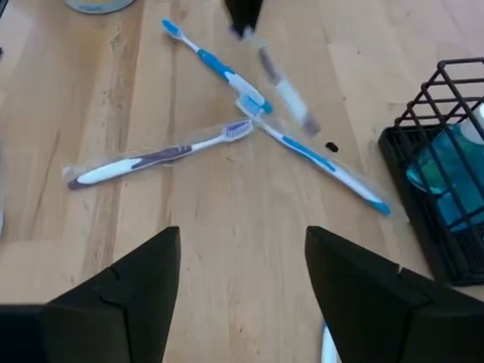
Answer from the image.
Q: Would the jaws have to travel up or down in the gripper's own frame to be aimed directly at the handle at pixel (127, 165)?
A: In gripper coordinates, pointing straight at the handle at pixel (127, 165) requires the gripper to move down.
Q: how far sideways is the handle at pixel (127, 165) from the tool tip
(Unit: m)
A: Should be 0.091 m to the left.
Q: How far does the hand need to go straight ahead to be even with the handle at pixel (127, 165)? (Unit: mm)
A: About 201 mm.
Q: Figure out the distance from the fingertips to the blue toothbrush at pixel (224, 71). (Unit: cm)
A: 29.8 cm away.
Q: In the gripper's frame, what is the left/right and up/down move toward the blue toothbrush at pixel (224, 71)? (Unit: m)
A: Move 0.004 m to the right and 0.045 m up.
